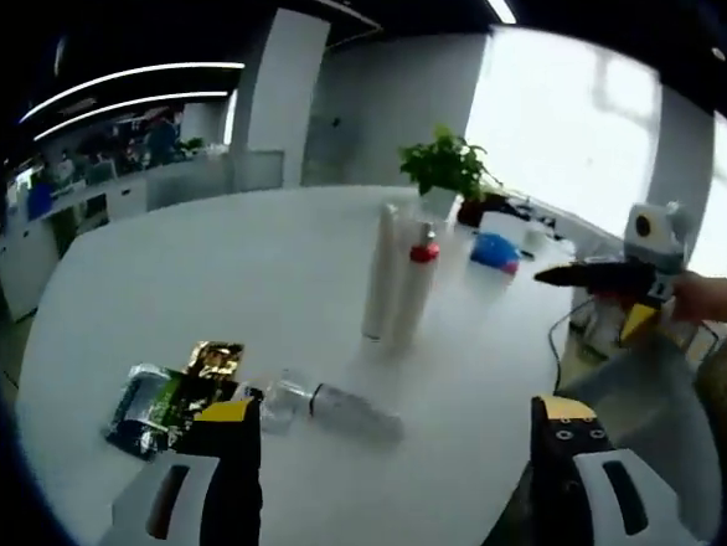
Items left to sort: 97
> Which has the lower depth value, the gold packet located at <215, 358> or the spot at pixel <572, 159>?
The gold packet located at <215, 358> sits closer.
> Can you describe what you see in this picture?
My open gripper jaws are over a white table holding shiny packets, a clear bottle, pale upright containers and a leafy green plant, with an office and a bright window behind.
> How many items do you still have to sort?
97 items
> Determine whether the red collar located at <424, 252> or the point located at <447, 171> is closer to the camera.
I'd say the red collar.
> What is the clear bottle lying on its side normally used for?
It is normally used for holding liquid.
> between the point located at <499, 251> and the white tube located at <379, 271> which is further from camera
The point located at <499, 251> is further away.
